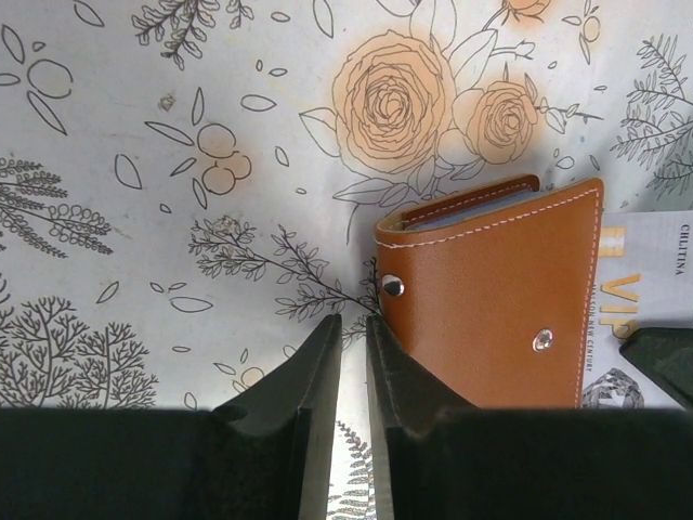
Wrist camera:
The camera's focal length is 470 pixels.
The pale credit card located at [657, 272] sits 15.4 cm from the camera.
From the lens, the surface at [585, 447] is about 3.1 cm away.
Seen from the camera, the surface at [173, 374] lies at a depth of 13.5 cm.
Measured in 3D, the distance from the surface at [173, 374] to the pale credit card located at [657, 272] is 16.0 cm.
The range offset of the surface at [434, 119] beyond the surface at [206, 156] is 2.1 cm.
The distance between the lens and the surface at [419, 52] is 13.1 cm.
Straight-line distance, the surface at [434, 119] to the surface at [585, 447]: 12.3 cm.
In this image, the depth of the surface at [282, 274] is roughly 13.8 cm.
